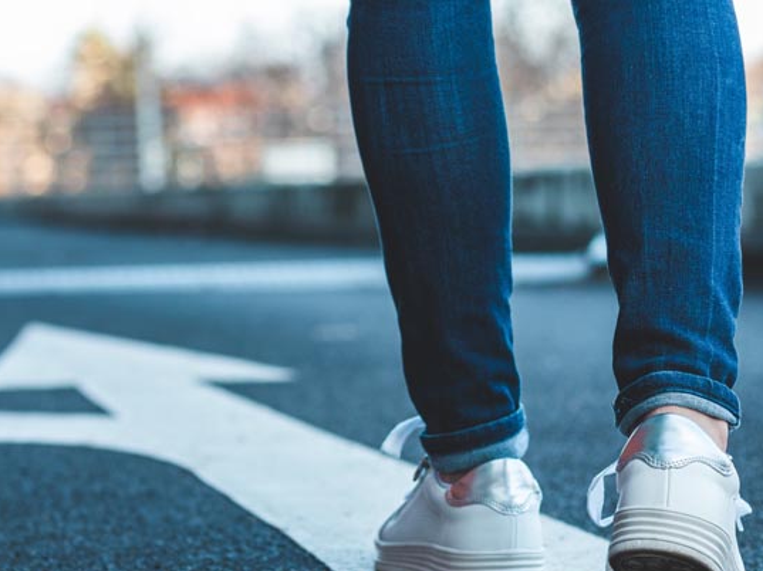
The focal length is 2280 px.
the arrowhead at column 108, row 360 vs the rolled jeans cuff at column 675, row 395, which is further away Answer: The arrowhead
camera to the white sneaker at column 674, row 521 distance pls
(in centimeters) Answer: Around 149cm
